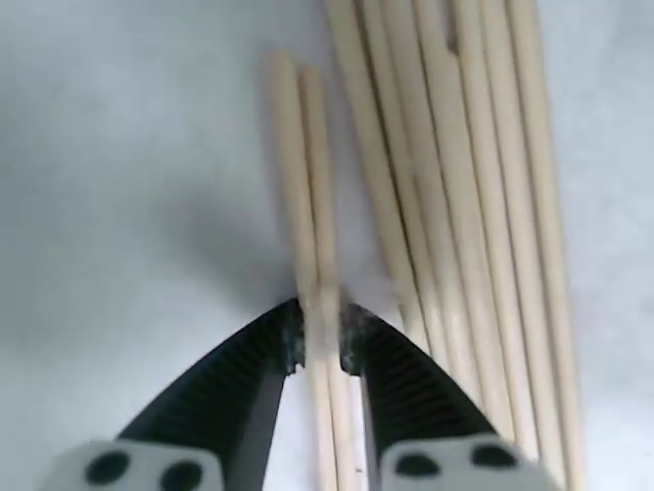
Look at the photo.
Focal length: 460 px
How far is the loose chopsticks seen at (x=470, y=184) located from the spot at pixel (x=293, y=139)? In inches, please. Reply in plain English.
~1.9 inches
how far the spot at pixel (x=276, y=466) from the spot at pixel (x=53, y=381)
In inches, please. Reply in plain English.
Close to 2.8 inches.
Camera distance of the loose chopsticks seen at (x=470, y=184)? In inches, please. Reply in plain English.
I'd say 4.7 inches.
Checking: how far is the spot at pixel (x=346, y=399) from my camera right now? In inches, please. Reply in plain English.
Close to 5.2 inches.
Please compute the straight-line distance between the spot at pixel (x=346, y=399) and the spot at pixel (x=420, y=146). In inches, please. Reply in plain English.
Just about 2.9 inches.
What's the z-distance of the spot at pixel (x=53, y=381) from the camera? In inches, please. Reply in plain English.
Its depth is about 5.3 inches.
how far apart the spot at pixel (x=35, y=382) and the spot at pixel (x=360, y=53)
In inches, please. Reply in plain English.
They're about 5.1 inches apart.
